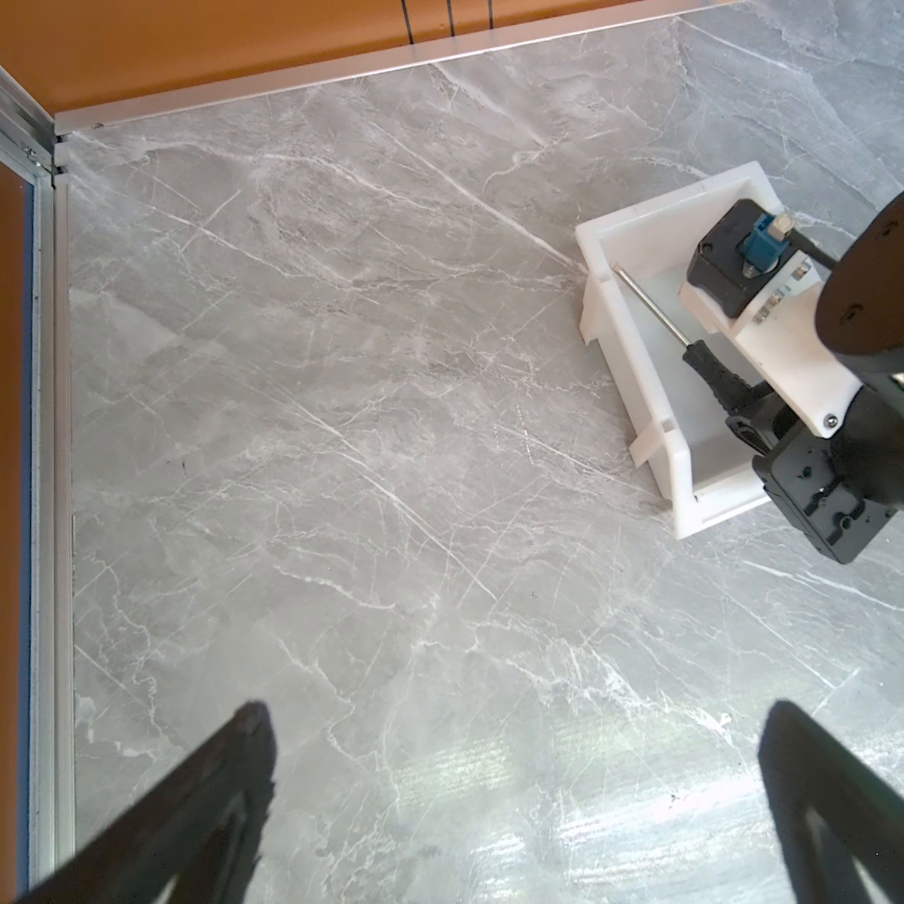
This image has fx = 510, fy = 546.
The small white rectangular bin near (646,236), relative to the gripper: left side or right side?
right

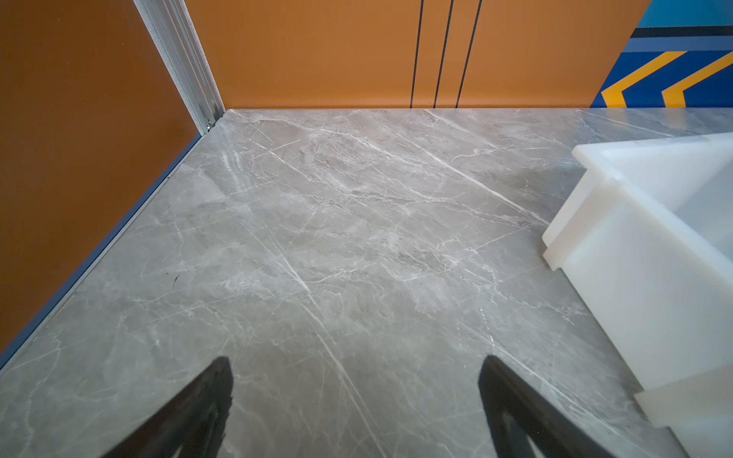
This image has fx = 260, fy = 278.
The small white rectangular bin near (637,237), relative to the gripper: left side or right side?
right

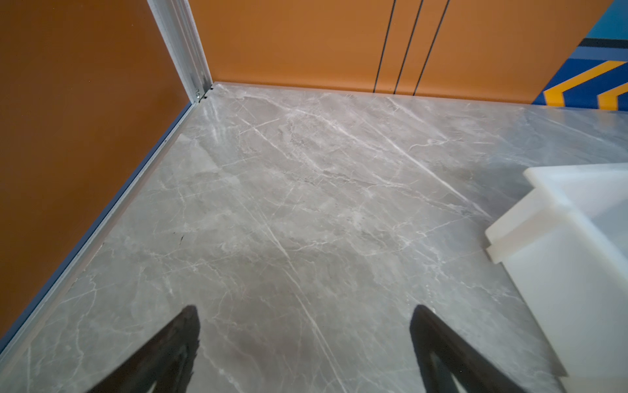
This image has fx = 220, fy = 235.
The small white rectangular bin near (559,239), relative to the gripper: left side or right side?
right

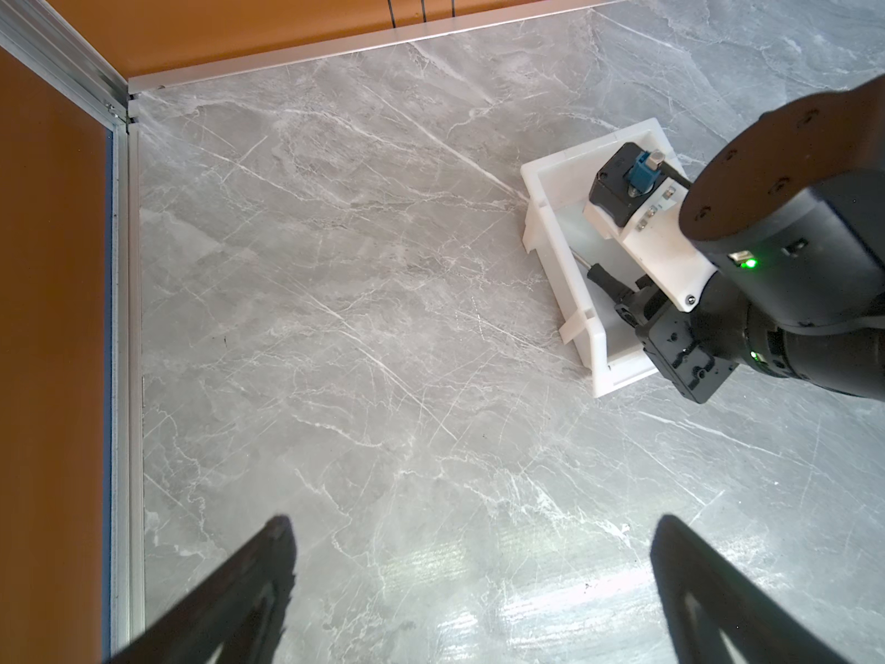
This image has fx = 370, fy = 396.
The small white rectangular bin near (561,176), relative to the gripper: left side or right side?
right

